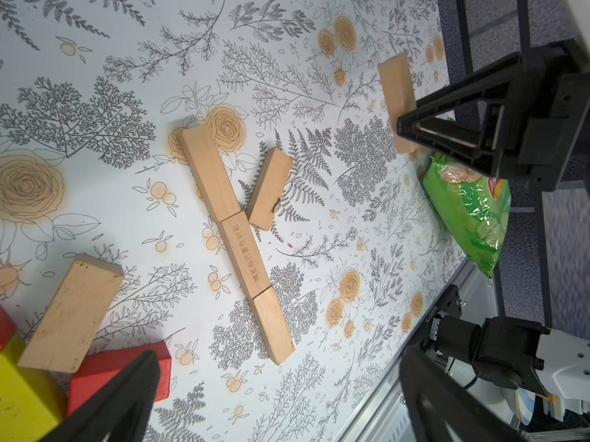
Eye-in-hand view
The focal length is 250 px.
gripper tip distance to the plain block near (70, 313): 13.2 cm
